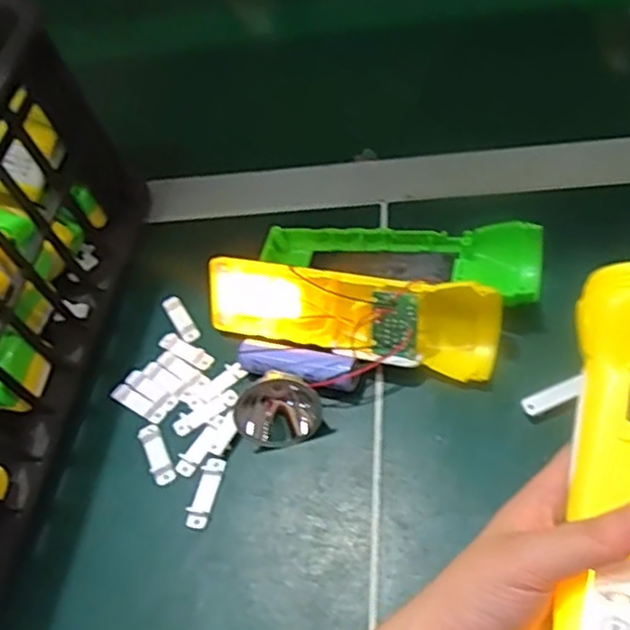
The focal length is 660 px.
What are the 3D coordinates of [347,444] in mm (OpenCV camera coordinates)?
(17, 68, 341)

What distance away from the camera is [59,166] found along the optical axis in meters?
0.421

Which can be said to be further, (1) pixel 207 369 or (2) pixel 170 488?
(1) pixel 207 369

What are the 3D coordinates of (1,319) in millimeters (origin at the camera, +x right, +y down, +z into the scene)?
(-155, 3, 348)

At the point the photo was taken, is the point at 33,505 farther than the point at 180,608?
Yes

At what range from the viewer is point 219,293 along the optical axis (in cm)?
39.3

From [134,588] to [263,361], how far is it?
0.129 m

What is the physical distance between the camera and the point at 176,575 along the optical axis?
12.61 inches

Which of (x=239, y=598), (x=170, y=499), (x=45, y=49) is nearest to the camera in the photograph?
(x=239, y=598)

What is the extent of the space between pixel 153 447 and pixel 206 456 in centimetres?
3.2

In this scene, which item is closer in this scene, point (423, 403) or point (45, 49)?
point (423, 403)

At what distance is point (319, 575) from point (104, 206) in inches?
10.98

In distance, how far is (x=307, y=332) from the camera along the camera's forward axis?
0.383 m

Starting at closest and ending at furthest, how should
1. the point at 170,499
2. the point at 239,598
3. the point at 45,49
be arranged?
the point at 239,598 → the point at 170,499 → the point at 45,49

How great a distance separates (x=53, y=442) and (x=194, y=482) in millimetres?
86

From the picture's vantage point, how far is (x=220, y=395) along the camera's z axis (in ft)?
1.229

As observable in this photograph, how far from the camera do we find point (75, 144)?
422mm

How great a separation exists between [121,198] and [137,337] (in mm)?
103

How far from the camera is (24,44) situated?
1.196ft

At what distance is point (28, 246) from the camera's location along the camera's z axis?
0.383 m

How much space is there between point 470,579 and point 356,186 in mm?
290

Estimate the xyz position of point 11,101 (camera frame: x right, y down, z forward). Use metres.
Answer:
(-0.152, -0.107, 0.359)

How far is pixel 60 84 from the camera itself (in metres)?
0.399
